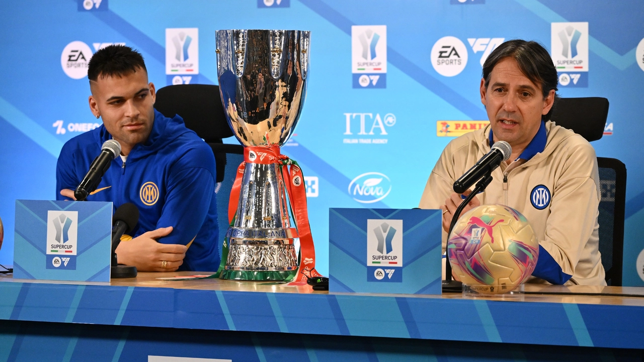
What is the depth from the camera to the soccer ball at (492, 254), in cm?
458.0
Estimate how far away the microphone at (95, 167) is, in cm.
492.0
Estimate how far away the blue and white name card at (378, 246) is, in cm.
458.8
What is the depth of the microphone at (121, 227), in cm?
508.2
